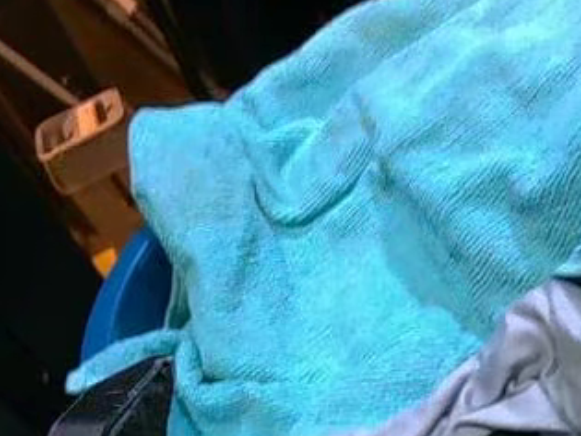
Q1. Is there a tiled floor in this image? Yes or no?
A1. no

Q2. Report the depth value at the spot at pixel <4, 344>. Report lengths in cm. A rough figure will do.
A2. 54

